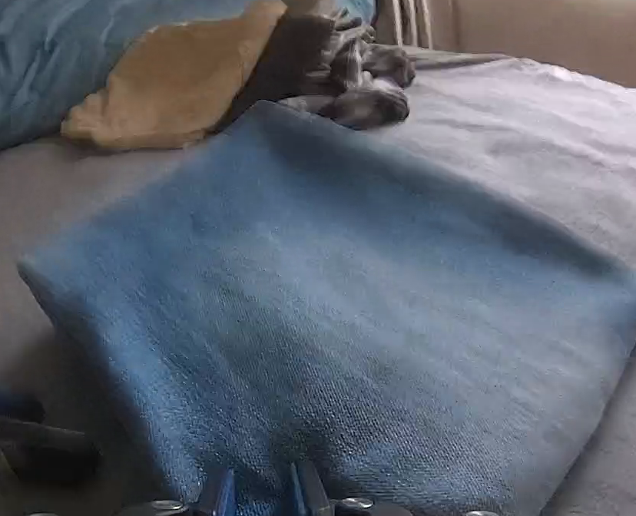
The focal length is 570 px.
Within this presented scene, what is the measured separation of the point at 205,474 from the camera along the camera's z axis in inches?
5.75

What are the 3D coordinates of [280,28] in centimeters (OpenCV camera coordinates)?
(-3.8, -27.3, 63.7)

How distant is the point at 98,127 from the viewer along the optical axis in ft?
1.99

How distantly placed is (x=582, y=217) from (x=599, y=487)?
0.22 meters

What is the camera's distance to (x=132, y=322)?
20.5 cm

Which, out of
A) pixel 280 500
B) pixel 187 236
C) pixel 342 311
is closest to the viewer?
pixel 280 500

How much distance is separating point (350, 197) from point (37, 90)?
23.45 inches

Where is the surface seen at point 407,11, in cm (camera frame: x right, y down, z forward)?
(26.2, -70.6, 151.3)

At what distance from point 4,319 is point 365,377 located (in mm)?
225

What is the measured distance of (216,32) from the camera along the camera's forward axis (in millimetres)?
672

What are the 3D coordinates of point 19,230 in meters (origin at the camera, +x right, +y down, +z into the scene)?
(-0.235, -0.028, 0.413)

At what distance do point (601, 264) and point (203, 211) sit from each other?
185 millimetres

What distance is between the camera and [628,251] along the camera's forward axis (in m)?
0.30

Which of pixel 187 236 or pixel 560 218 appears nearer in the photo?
pixel 187 236

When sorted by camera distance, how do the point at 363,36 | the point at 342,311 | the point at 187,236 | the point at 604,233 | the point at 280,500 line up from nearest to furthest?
the point at 280,500 < the point at 342,311 < the point at 187,236 < the point at 604,233 < the point at 363,36

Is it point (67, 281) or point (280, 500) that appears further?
point (67, 281)

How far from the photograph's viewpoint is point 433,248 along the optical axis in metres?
0.24

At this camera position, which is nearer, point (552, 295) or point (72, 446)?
point (72, 446)

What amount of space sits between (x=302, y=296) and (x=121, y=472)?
9.3 cm

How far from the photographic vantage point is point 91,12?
0.80 m

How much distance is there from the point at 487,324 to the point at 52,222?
35.0 centimetres

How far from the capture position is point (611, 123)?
0.54 meters

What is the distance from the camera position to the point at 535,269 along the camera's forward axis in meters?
0.23
